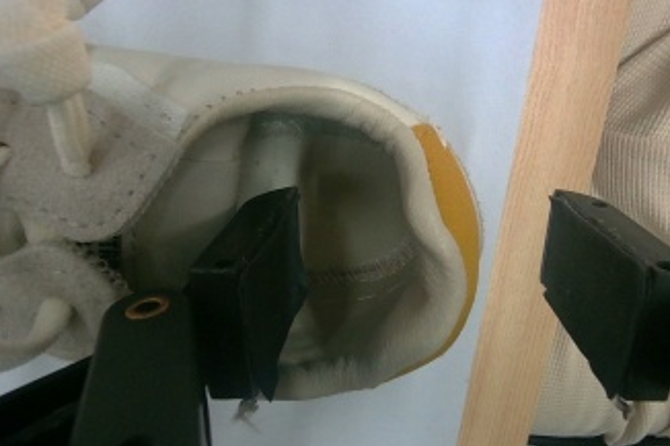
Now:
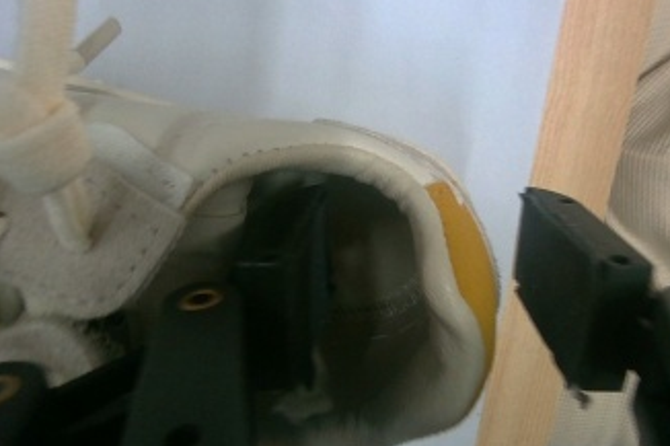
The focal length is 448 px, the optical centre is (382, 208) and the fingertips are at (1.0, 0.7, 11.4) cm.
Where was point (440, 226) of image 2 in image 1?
[424, 162]
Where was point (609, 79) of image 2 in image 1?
[593, 54]
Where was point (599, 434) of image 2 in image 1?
[588, 412]
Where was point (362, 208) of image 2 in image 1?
[351, 165]
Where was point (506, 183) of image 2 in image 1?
[495, 155]
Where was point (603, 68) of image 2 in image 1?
[587, 44]
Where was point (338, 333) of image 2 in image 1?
[328, 293]
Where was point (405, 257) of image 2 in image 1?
[395, 216]
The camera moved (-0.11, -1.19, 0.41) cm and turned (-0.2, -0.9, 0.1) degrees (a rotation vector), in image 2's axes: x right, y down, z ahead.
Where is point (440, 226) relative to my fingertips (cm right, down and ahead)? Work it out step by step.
In image 1: (424, 162)
Lens distortion: small
With the camera's turn undone = (424, 162) rotated by (0.2, 0.9, -0.1) degrees = (431, 160)
Disparity in y = 160 - 226 = -66 px
Pixels from centre = 160 - 208 = -48 px
Depth = (focal length · move down - pixels from centre · move ahead) / disparity = (448 · (-1.19) - (-48) · 0.41) / (-66) = (-533.12 - (-19.68)) / (-66) = -513.44 / (-66) = 7.8 cm
Right of the camera = (x - centre x) · depth / focal length = (440 - 382) · 7.8 / 448 = 1.0 cm
Down from the camera = (y - centre y) · depth / focal length = (226 - 208) · 7.8 / 448 = 0.3 cm
Offset = (right, down, depth) - fingertips = (1.0, 0.3, 7.8) - (1.0, 0.7, 11.4) = (0.0, -0.4, -3.6) cm
Between the fingers? maybe
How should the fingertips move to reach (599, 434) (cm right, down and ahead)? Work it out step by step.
In image 1: (588, 412)
Lens distortion: small
With the camera's turn undone = (588, 412) rotated by (0.2, 0.9, -0.1) degrees = (597, 411)
Disparity in y = 411 - 434 = -23 px
Pixels from centre = 411 - 208 = 203 px
Depth = (focal length · move down - pixels from centre · move ahead) / disparity = (448 · (-1.19) - 203 · 0.41) / (-23) = (-533.12 - 83.23) / (-23) = -616.35 / (-23) = 26.8 cm
Right of the camera ≈ 13.1 cm
Down from the camera ≈ 13.7 cm
Offset = (right, down, depth) - fingertips = (13.1, 13.7, 26.8) - (1.0, 0.7, 11.4) = (12.1, 13.0, 15.4) cm
Between the fingers? no
